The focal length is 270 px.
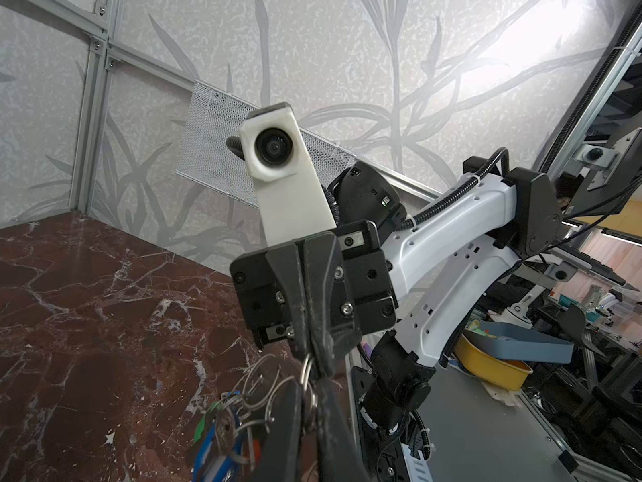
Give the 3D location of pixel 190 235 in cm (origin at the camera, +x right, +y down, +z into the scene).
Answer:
(-35.4, -1.5, 71.4)

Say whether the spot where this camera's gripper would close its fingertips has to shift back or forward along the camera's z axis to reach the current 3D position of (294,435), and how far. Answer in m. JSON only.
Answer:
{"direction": "back", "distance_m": 0.024}

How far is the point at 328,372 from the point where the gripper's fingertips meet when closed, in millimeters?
12

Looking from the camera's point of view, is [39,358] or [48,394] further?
[39,358]

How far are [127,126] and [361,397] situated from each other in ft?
2.528

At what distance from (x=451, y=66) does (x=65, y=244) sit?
2.905 ft

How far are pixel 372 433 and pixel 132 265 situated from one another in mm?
549

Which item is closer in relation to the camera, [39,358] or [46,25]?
[39,358]

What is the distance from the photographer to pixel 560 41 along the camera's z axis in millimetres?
605

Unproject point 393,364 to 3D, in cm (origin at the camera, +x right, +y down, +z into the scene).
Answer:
(10.9, 17.4, 41.6)

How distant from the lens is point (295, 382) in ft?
0.292

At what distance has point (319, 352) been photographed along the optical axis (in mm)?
104

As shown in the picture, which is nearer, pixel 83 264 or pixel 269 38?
pixel 83 264

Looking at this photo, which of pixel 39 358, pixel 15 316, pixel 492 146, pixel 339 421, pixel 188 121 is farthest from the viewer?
pixel 492 146

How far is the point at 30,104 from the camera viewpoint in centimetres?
49.5

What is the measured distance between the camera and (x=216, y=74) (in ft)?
2.001

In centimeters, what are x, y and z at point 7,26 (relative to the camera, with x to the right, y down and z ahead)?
(-51.8, -33.0, 42.0)

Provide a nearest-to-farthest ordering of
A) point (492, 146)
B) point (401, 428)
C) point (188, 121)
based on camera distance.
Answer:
1. point (401, 428)
2. point (188, 121)
3. point (492, 146)

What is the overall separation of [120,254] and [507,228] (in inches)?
27.55

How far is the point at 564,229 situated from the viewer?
1.194 ft

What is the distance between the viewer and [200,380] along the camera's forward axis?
397 millimetres

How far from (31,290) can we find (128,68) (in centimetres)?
48.6

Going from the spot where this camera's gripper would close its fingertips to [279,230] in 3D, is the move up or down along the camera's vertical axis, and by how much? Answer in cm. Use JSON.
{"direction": "up", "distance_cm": 5.7}

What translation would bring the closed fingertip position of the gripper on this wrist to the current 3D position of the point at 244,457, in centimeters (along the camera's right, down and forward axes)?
(-3.3, 4.8, 3.6)

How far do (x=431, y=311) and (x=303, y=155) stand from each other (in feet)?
1.069

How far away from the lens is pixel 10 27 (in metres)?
0.423

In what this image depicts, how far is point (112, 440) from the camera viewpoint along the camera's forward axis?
0.951 ft
